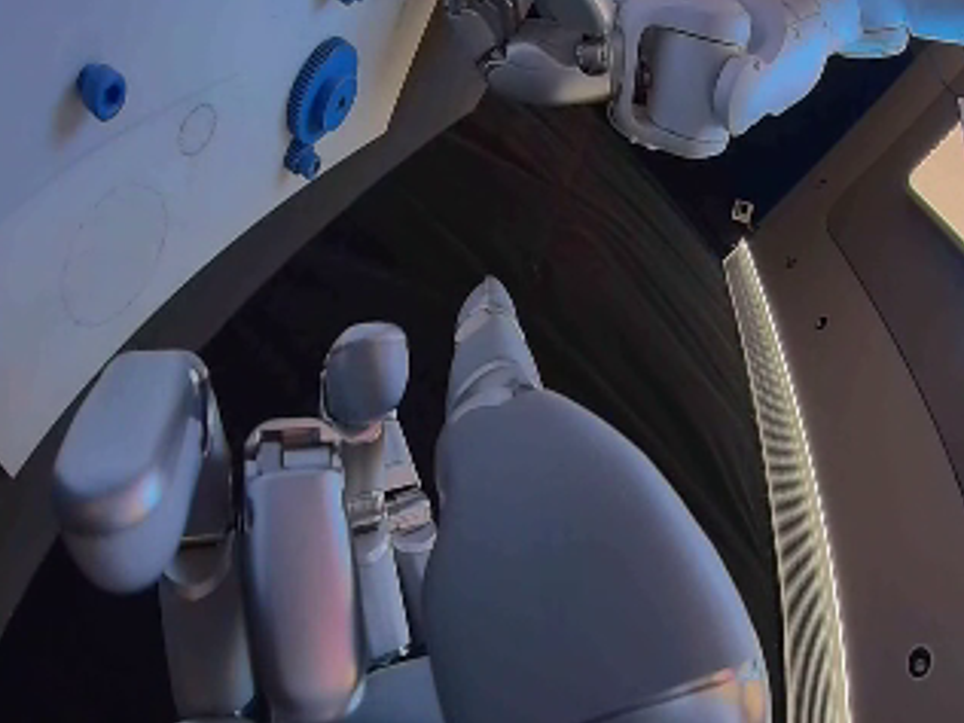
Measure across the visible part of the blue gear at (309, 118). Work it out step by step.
True span ≈ 7.5 cm
Edge pixels: (287, 163), (347, 43)
Apparent span = √((347 − 287)² + (163 − 43)²) = 134 px
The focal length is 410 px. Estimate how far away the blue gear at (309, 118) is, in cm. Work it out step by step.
Distance = focal length × true span / apparent span = 410 × 7.5 / 134 = 22.9 cm
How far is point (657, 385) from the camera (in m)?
1.40
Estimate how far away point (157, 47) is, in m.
0.10
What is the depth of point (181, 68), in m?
0.12
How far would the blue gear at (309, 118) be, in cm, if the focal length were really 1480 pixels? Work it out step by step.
Distance = focal length × true span / apparent span = 1480 × 7.5 / 134 = 82.8 cm
